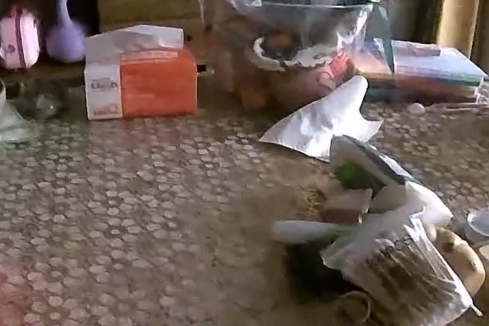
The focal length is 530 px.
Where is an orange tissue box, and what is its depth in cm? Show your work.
Pixel: (140, 72)
Edge pixels: (84, 74), (196, 68)
Size in the image = √((196 − 84)² + (74 − 68)²) = 112 px
True size ≈ 12.9 cm
Depth = focal length × true size / size in the image = 530 × 12.9 / 112 = 61.0 cm
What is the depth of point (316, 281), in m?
0.373
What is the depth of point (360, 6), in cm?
56.2
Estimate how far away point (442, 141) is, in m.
0.594
